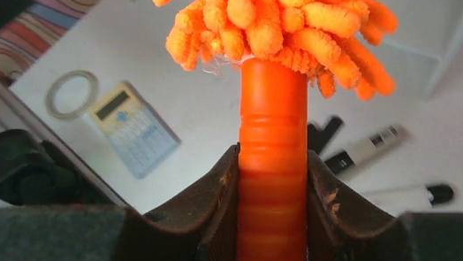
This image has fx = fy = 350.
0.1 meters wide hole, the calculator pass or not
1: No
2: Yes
2
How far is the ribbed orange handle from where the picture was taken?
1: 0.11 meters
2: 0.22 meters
1
